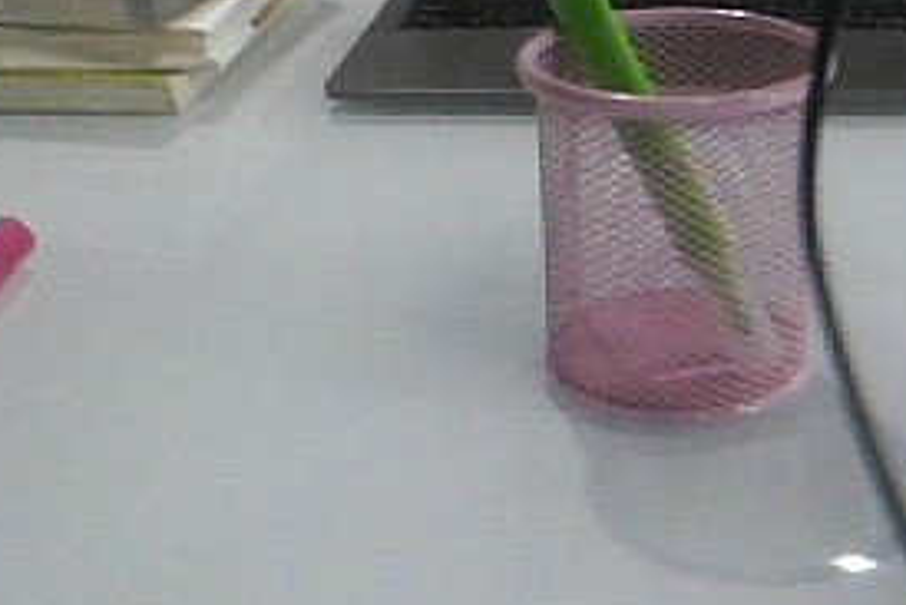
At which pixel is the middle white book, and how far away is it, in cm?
(203, 34), 71.3 cm
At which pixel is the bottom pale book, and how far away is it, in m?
(163, 94), 0.705 m
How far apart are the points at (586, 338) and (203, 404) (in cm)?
11.8
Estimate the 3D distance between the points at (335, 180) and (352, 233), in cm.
5.6
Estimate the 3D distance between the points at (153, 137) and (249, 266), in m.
0.165
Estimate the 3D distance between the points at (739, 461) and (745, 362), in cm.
2.8
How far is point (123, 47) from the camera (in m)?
0.708
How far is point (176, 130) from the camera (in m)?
0.703
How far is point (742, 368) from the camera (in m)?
0.459
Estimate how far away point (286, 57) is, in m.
0.803
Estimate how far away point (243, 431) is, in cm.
46.8
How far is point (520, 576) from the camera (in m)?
0.402
